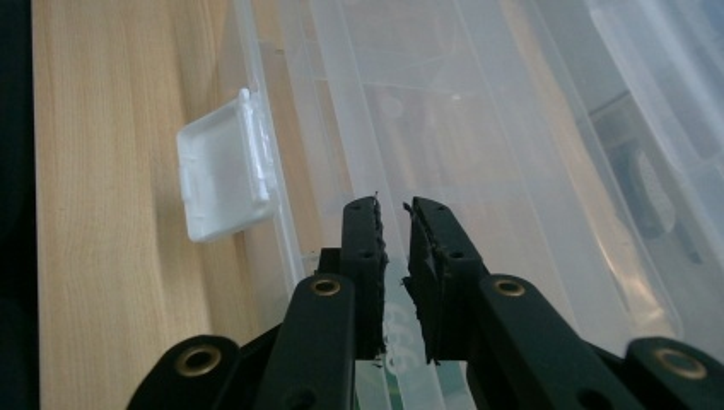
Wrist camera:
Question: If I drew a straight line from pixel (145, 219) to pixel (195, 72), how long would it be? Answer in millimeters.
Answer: 124 millimeters.

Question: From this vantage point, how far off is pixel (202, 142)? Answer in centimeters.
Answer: 20.5 centimeters.

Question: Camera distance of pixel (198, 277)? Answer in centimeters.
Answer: 23.3 centimeters.

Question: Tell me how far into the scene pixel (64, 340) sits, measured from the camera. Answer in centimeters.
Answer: 19.1 centimeters.

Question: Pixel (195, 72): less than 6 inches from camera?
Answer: No.

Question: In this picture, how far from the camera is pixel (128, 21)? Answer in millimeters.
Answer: 275 millimeters.

